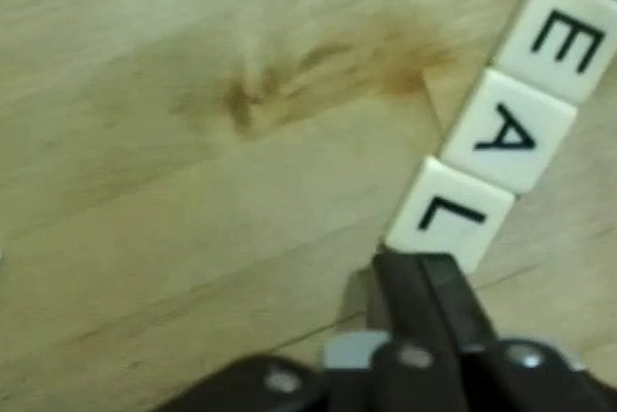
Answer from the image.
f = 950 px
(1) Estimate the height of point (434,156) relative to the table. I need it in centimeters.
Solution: 0.0 cm.
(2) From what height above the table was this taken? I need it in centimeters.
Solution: 16.3 cm.
